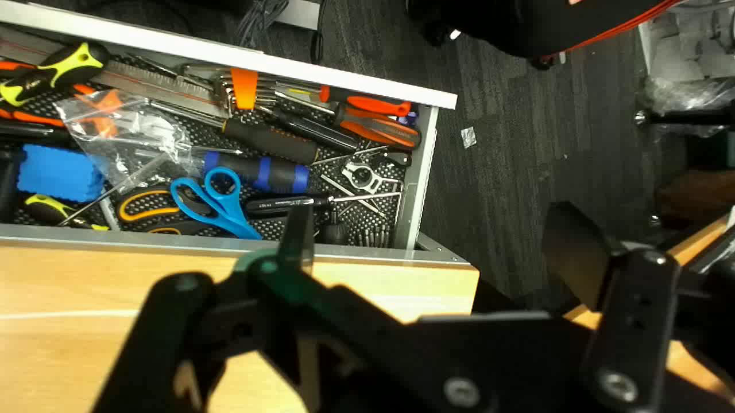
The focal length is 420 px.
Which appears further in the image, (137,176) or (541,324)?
(137,176)

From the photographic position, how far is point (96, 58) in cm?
40.6

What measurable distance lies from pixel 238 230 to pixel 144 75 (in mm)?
191

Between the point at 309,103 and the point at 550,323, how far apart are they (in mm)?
436

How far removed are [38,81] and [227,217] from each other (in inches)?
8.51

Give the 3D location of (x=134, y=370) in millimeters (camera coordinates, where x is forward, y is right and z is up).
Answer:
(76, -42, -29)

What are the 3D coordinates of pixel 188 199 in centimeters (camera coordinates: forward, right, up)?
(47.4, -20.4, 0.8)

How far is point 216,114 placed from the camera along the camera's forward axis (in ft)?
1.519

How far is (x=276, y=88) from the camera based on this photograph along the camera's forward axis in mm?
474

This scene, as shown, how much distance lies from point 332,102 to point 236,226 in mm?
182

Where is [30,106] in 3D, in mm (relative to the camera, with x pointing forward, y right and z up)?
(421, -338, 101)

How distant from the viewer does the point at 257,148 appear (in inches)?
18.79

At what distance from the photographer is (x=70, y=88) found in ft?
1.390

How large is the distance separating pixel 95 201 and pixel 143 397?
17.89 inches

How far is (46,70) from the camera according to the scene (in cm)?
40.1

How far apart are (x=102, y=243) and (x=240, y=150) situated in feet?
0.549

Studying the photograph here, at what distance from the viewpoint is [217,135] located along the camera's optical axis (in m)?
0.469

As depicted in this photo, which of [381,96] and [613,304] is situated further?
[381,96]

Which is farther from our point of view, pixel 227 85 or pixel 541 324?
pixel 227 85

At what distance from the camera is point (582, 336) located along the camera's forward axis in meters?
0.087

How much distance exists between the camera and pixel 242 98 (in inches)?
18.11
